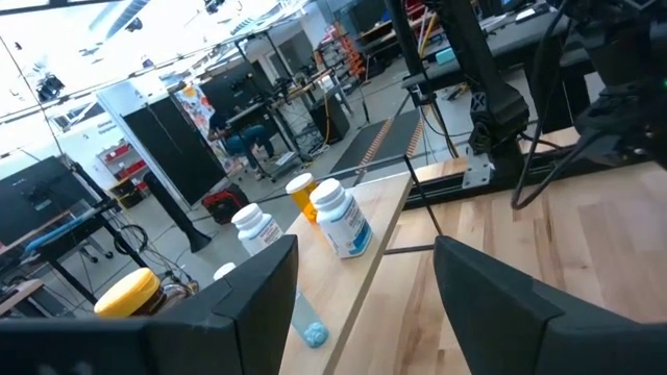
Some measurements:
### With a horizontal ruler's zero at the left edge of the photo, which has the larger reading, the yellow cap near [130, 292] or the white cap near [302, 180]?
the white cap

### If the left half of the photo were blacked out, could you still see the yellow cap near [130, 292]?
no

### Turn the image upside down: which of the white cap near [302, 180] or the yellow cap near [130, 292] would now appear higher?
the yellow cap

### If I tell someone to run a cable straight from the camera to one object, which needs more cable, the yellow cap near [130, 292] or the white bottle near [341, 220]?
the white bottle

